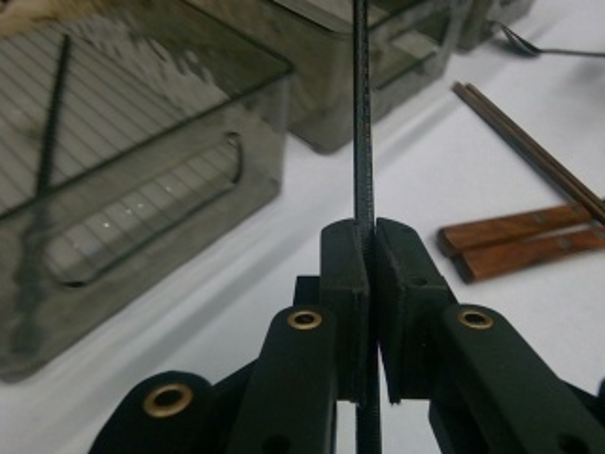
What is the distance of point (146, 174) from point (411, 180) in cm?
15.9

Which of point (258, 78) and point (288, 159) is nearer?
point (258, 78)

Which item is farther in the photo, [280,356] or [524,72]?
[524,72]

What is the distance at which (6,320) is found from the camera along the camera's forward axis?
0.14 meters

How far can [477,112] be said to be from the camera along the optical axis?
0.30 metres

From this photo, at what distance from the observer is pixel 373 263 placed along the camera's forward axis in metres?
0.10

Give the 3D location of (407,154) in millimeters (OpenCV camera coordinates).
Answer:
(68, -47, 262)

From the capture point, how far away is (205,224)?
0.19 m

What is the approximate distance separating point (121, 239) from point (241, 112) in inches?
2.59

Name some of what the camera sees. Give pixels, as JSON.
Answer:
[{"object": "thin black stick", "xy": [362, 142]}]

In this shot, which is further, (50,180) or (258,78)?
(50,180)

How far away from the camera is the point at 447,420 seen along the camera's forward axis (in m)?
0.07

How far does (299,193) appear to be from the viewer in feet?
0.77

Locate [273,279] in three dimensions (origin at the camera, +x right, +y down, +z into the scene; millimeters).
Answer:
(-14, 25, 199)

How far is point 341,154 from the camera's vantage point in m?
0.26

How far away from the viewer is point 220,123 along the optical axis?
0.520ft

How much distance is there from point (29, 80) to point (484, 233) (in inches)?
11.65

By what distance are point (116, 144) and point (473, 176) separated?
217 millimetres
